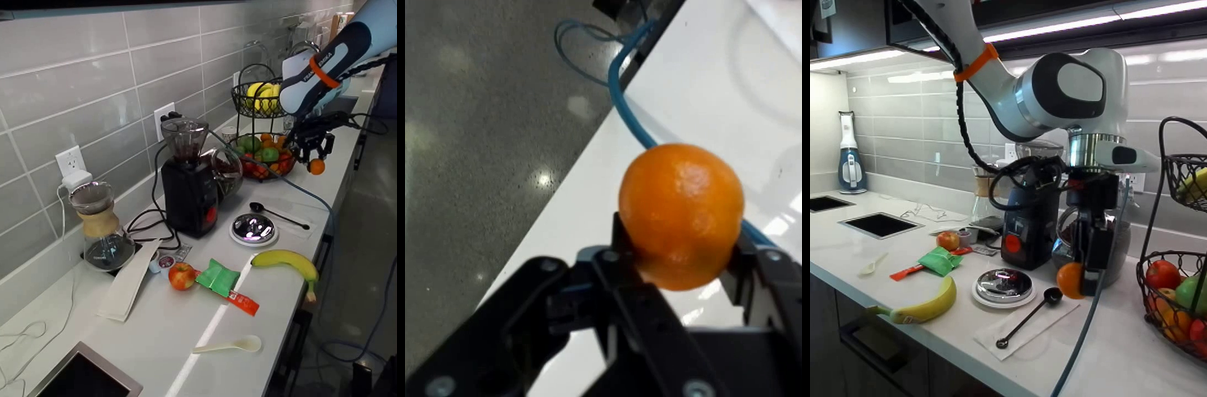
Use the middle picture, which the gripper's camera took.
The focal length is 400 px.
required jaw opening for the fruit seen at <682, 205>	4.5 cm.
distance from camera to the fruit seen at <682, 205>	14.2 cm.
